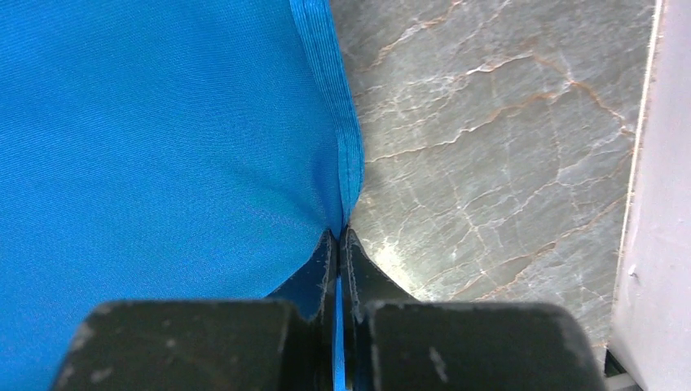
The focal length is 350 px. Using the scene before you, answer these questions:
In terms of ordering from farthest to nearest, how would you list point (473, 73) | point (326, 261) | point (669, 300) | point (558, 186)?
1. point (669, 300)
2. point (558, 186)
3. point (473, 73)
4. point (326, 261)

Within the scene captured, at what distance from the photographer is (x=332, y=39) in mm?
110

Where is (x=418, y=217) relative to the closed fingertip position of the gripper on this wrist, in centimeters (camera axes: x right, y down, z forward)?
(3.4, -0.8, 0.4)

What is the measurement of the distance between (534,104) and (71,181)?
0.173m

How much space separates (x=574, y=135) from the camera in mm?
142

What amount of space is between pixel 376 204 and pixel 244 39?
79 millimetres

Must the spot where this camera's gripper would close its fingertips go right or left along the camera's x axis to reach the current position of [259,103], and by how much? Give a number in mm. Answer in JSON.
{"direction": "left", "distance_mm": 27}

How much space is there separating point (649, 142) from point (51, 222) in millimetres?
287

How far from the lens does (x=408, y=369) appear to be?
0.030m

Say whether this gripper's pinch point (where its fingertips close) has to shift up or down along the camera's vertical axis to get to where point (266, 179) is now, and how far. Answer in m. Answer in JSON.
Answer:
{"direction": "up", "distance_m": 0.023}

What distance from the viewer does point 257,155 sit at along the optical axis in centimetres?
12.9

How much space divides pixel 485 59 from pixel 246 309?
0.399ft

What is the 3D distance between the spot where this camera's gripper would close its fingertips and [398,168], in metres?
0.038

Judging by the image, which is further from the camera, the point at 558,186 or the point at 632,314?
the point at 632,314

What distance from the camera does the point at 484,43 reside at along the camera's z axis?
0.392 ft

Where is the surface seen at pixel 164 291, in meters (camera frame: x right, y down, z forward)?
(-0.080, 0.042, 0.156)

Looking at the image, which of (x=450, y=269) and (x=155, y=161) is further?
(x=450, y=269)

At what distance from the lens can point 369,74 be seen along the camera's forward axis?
0.120 metres

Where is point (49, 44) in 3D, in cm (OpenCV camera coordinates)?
(-8.7, -4.5, 10.4)

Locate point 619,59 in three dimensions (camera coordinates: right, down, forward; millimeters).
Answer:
(101, -50, 128)

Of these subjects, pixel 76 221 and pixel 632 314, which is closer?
pixel 76 221

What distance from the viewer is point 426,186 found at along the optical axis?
14.6cm

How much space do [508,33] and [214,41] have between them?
0.097m

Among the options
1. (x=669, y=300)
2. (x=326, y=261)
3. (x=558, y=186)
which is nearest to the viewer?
(x=326, y=261)

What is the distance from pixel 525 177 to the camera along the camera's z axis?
5.90 inches

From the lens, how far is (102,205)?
132 millimetres

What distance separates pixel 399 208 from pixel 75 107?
122mm
